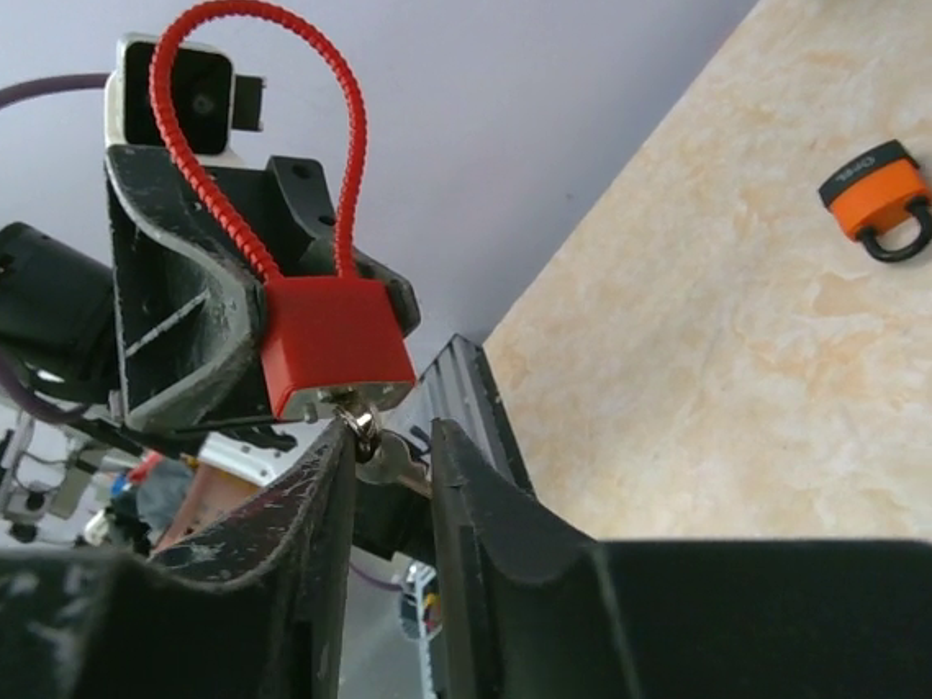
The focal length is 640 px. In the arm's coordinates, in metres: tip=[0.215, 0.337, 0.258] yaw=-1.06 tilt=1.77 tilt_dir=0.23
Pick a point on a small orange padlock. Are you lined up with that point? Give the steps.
Small orange padlock: at (878, 190)
Going straight down, the gripper lands at: (398, 429)
Error right in the image ≈ 0.147 m
Error up in the image ≈ 0.217 m
Image right, in the arm's axes = (cos(yaw), sin(yaw)) = (cos(-1.06), sin(-1.06)) = (0.489, -0.872)
Image up, in the arm's axes = (-sin(yaw), cos(yaw)) = (0.872, 0.489)
Move = error right × image right + error up × image up = 0.147 × (0.489, -0.872) + 0.217 × (0.872, 0.489) = (0.261, -0.022) m
Goal = tip + move = (0.215, 0.337) + (0.261, -0.022) = (0.476, 0.315) m
Length of the move = √(0.261² + (-0.022)²) = 0.262 m
Lined up (within 0.02 m)? 0.262 ≥ 0.02, so no
